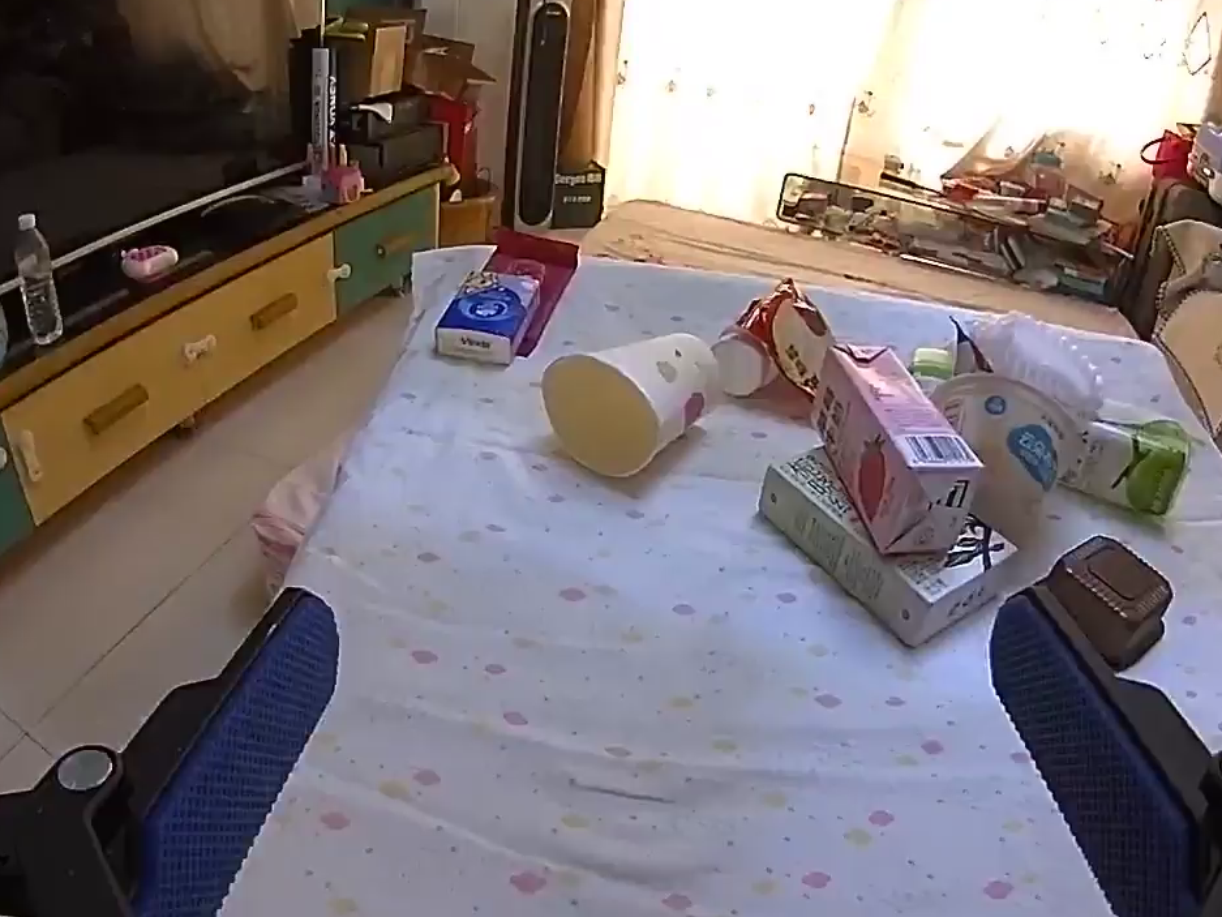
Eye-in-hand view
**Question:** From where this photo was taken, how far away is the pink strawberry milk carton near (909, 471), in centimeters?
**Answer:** 32.5 cm

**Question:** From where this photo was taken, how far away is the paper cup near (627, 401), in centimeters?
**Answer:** 40.7 cm

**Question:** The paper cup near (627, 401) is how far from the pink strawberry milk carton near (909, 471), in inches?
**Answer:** 5.8 in

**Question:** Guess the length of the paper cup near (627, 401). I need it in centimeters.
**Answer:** 9.4 cm

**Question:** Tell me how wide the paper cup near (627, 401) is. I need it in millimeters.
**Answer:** 61 mm

